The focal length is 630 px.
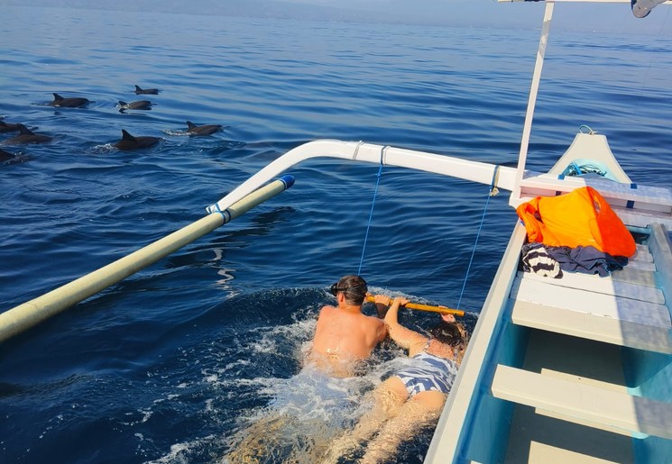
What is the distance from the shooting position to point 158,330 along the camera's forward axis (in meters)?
6.93

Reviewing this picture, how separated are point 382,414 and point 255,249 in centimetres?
500

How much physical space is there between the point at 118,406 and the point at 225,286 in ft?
9.56

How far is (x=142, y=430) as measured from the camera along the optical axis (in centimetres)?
509

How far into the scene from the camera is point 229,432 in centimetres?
499

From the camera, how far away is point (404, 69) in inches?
1293

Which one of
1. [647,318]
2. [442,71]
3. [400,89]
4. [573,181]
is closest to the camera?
[647,318]

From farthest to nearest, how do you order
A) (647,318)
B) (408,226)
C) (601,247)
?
(408,226), (601,247), (647,318)

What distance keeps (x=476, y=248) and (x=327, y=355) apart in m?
4.68

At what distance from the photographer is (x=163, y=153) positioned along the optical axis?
1537cm

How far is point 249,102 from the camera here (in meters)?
23.2

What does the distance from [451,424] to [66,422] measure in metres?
3.36

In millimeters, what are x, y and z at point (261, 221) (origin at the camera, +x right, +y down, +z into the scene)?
(-1281, -185, 10859)

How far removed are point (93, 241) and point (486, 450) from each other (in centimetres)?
741

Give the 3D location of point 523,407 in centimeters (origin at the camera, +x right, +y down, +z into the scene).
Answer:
(145, 136, 491)

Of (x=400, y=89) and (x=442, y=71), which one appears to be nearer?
(x=400, y=89)

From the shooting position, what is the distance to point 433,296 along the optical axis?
8055mm

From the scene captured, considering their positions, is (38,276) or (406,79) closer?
(38,276)

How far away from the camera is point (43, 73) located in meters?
28.8

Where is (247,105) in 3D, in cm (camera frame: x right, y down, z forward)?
(-313, -448, 2250)

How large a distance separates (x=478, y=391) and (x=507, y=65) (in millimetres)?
35528

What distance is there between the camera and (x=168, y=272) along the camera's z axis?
8.56 meters

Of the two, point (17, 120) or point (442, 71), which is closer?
point (17, 120)
